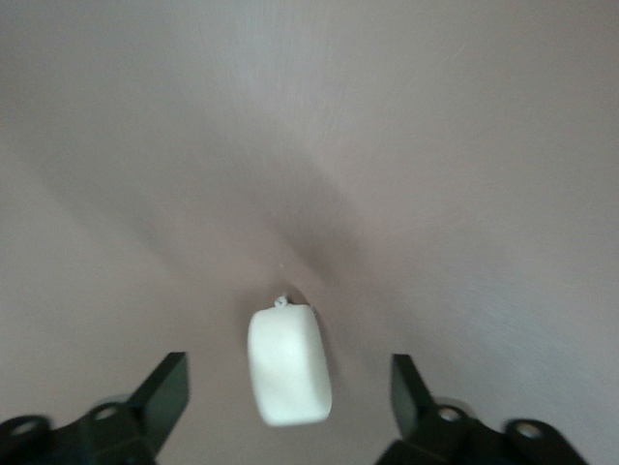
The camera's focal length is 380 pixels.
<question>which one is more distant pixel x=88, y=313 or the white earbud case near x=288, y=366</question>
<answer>pixel x=88, y=313</answer>
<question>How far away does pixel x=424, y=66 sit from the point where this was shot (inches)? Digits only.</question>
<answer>7.9</answer>
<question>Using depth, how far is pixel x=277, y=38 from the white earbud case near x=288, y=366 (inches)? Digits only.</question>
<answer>7.0</answer>
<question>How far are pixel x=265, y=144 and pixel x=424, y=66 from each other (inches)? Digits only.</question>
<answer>3.8</answer>
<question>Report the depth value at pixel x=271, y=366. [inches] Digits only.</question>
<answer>7.8</answer>
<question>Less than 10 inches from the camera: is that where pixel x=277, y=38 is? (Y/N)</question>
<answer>Y.</answer>
